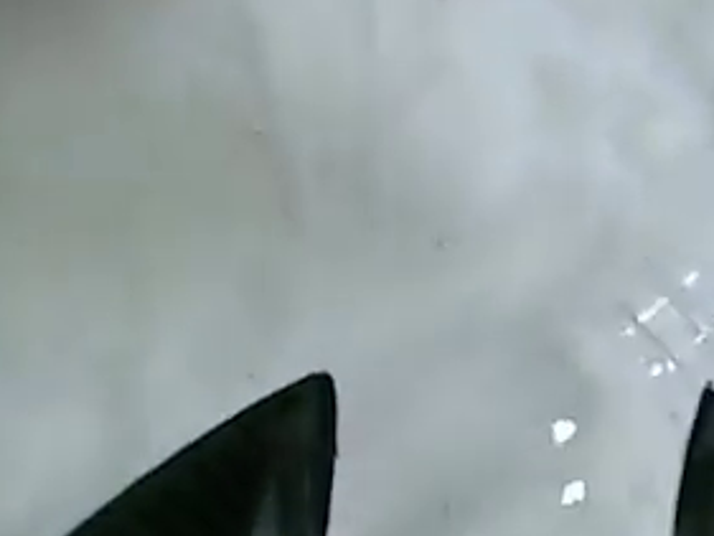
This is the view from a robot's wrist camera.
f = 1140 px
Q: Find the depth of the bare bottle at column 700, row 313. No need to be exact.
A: around 0.18 m
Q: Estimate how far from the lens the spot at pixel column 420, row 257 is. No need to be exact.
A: around 0.18 m
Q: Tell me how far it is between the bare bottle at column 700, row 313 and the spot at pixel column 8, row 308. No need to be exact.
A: around 0.11 m
